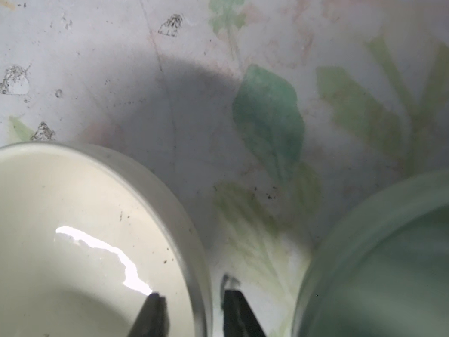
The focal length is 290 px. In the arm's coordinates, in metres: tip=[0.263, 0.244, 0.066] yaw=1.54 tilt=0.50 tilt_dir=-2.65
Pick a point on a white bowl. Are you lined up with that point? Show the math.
White bowl: pixel (61, 233)
Going straight down, the gripper lands at: (215, 241)
Error right in the picture ≈ -0.074 m
Error up in the picture ≈ 0.004 m
Picture right, in the arm's axes = (cos(yaw), sin(yaw)) = (cos(1.54), sin(1.54)) = (0.031, 1.000)
Picture up, in the arm's axes = (-sin(yaw), cos(yaw)) = (-1.000, 0.031)
Move = error right · picture right + error up · picture up = -0.074 · (0.031, 1.000) + 0.004 · (-1.000, 0.031) = (-0.006, -0.074) m
Target = tip + move = (0.263, 0.244) + (-0.006, -0.074) = (0.257, 0.170) m
Distance to move = √((-0.006)² + (-0.074)²) = 0.074 m
Lined up (within 0.02 m)? 0.074 ≥ 0.02, so no
